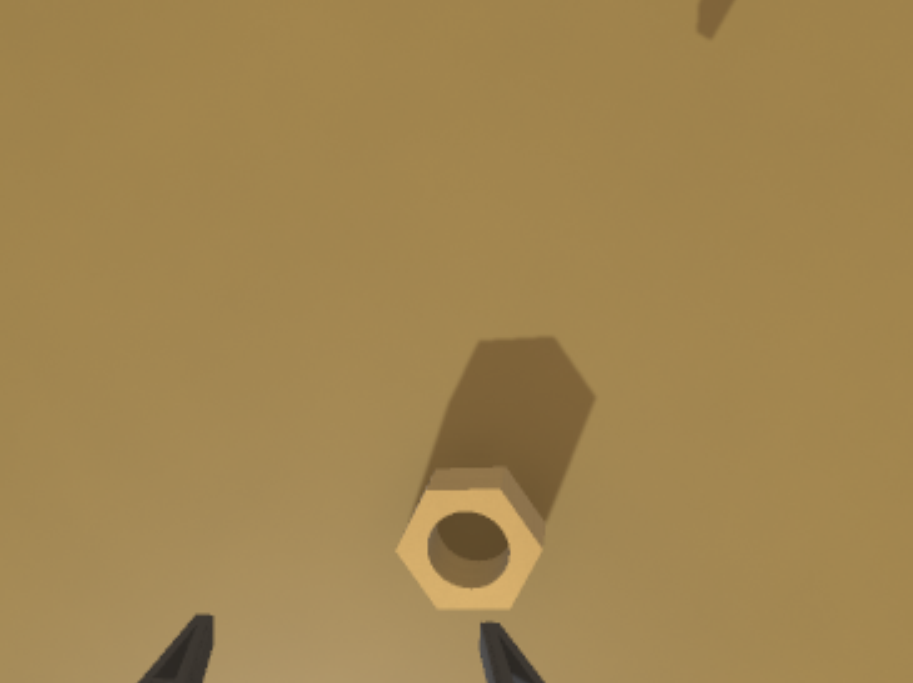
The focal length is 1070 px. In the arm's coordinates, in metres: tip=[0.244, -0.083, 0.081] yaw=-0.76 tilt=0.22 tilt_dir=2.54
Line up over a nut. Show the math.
Nut: pixel (464, 574)
Going straight down, the gripper lands at: (401, 516)
Offset right in the image ≈ 0.015 m
Offset up in the image ≈ -0.008 m
Image right, in the arm's axes = (cos(yaw), sin(yaw)) = (cos(-0.76), sin(-0.76)) = (0.725, -0.689)
Image up, in the arm's axes = (-sin(yaw), cos(yaw)) = (0.689, 0.725)
Move = offset right · image right + offset up · image up = 0.015 · (0.725, -0.689) + (-0.008) · (0.689, 0.725) = (0.005, -0.016) m
Target = tip + move = (0.244, -0.083) + (0.005, -0.016) = (0.249, -0.099) m
Distance to move = √(0.005² + (-0.016)²) = 0.017 m
Lined up before moving (within 0.02 m)? 0.017 < 0.02, so yes
